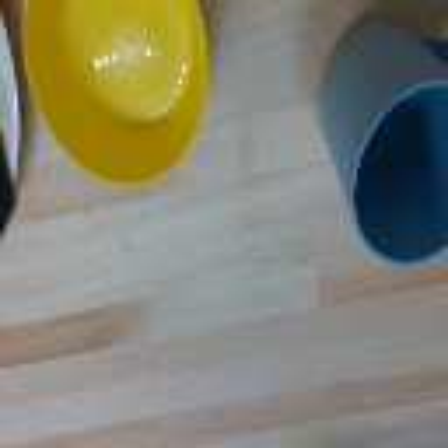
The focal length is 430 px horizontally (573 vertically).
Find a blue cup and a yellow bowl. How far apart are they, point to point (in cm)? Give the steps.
Blue cup: at (400, 148), depth ≈ 29.5 cm
Yellow bowl: at (120, 78), depth ≈ 29.4 cm
Offset in the image plane ≈ 19.3 cm
Depth offset = 29.5 - 29.4 = 0.1 cm
Total distance = sqrt(offset in the image plane^2 + depth offset^2) = sqrt(19.3^2 + 0.1^2) = 19.3 cm
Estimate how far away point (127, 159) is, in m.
0.287
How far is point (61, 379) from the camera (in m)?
0.399
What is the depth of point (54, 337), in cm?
38.1
